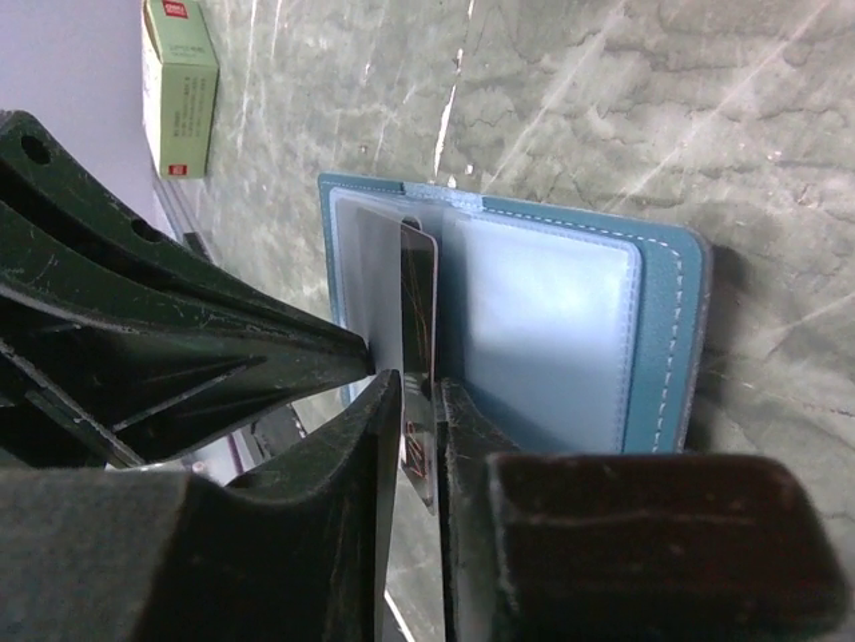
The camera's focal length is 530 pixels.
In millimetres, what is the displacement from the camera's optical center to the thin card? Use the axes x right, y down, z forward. (-5, -19, 140)
